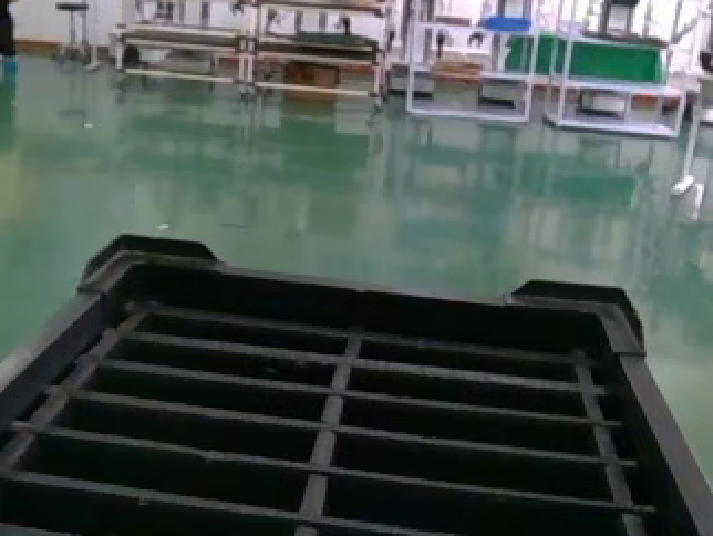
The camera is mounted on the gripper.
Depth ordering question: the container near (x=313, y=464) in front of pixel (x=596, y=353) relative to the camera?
yep
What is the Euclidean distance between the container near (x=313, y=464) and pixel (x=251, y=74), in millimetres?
approx 6108 millimetres
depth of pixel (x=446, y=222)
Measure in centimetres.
About 386 centimetres from the camera.
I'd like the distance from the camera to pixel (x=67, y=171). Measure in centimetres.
About 405 centimetres from the camera.
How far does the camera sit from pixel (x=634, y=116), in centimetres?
I'd say 628 centimetres.
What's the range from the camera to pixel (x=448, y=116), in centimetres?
616 centimetres or so.
